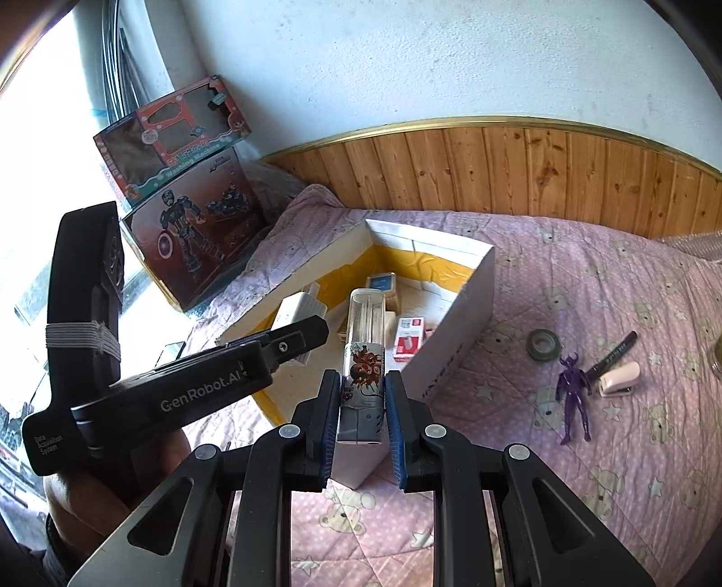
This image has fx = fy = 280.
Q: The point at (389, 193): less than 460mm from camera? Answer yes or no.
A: No
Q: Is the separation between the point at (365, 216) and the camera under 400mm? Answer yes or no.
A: No
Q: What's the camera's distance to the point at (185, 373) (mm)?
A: 78
